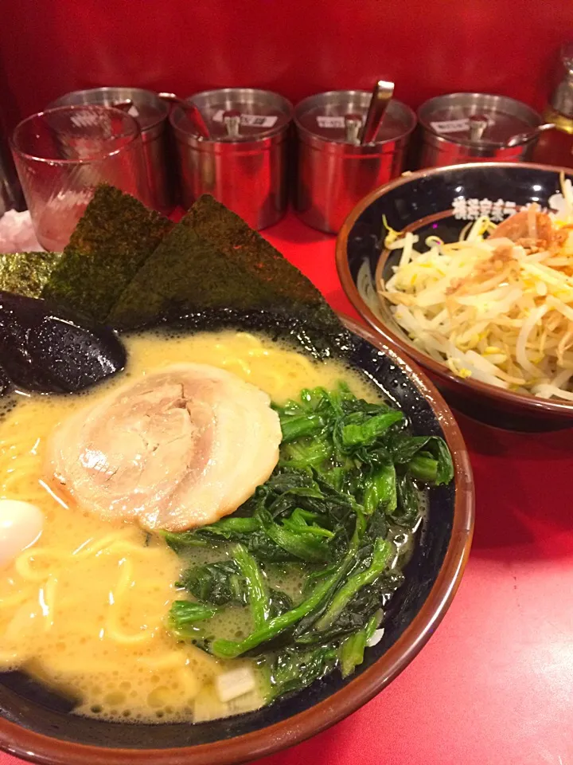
Is the breadth of the stainless steel condiment container at (x=344, y=154) smaller than 4 cm?
No

How wide is the cooked spinach at (x=315, y=535) from the gripper's point of view? Tell me briefly.
Somewhere near 6.8 cm.

Estimate depth: the stainless steel condiment container at (x=344, y=154). Answer in a sentence.
I'd say 50.6 cm.

